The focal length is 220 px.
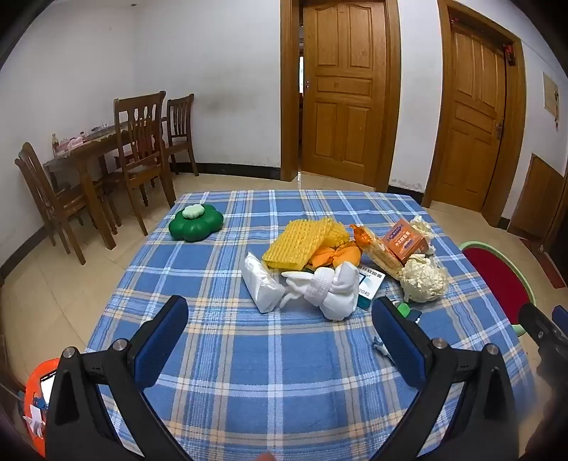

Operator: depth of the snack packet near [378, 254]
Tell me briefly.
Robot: It's roughly 24.2 cm from the lens.
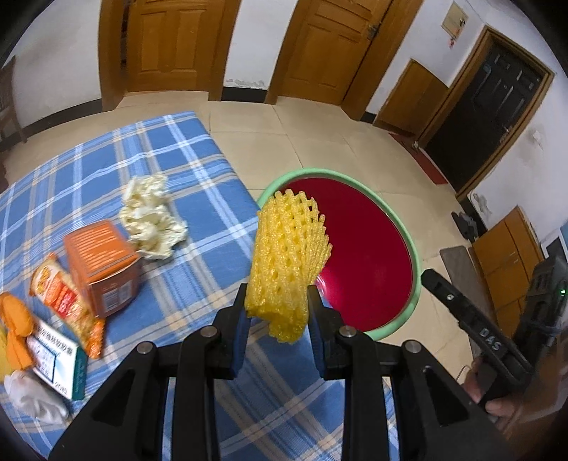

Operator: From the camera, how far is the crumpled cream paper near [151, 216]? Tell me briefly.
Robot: Maybe 14.1 cm.
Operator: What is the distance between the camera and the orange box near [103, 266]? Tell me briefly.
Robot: Roughly 9.9 cm.
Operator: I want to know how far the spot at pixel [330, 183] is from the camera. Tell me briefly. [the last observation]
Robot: That's 32.5 cm.
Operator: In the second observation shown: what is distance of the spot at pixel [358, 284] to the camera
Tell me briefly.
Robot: Maybe 40.1 cm.
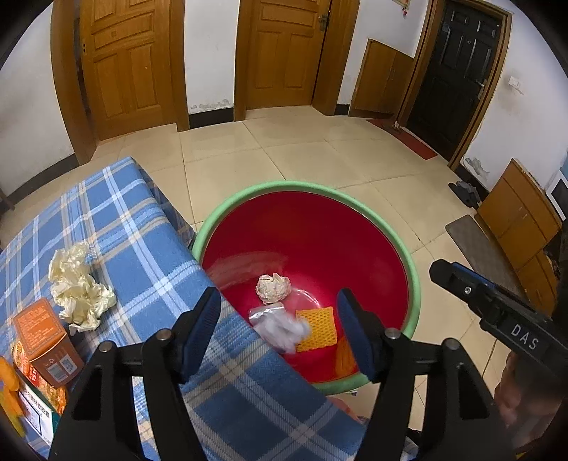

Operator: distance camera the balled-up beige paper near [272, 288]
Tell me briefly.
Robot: Approximately 40.9 cm.
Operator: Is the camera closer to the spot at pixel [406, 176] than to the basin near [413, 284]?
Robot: no
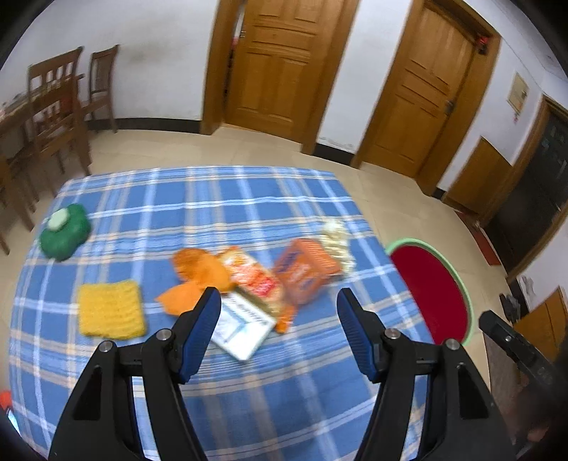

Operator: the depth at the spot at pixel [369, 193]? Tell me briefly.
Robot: Depth: 154.9 cm.
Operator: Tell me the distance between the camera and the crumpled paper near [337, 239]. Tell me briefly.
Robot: Somewhere near 24.6 cm.
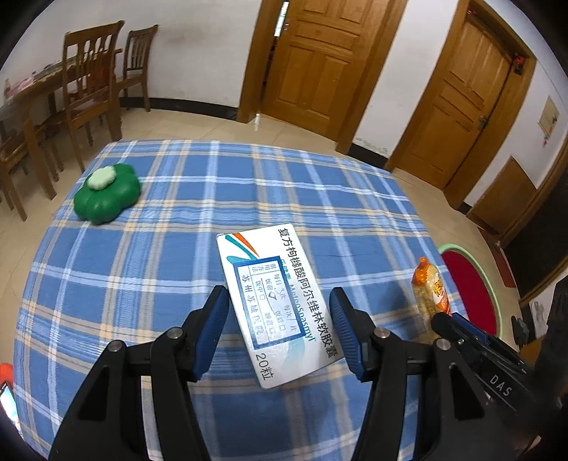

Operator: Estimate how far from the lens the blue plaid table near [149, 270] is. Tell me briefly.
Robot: Maybe 17.3 cm.
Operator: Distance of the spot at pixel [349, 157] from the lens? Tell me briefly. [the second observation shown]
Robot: The camera is 139.5 cm from the spot at pixel [349, 157].
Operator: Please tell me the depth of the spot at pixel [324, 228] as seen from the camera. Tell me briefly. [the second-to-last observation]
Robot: Around 25.3 cm.
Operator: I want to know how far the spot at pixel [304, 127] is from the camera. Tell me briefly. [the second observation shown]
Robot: 146.3 cm.
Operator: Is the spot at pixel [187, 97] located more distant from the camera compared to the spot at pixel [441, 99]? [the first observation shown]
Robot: yes
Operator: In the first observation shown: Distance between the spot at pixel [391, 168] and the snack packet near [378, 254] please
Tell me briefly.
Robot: Best guess: 169.7 cm.
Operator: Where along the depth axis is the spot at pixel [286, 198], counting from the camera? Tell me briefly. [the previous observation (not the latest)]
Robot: I'd say 34.4 cm.
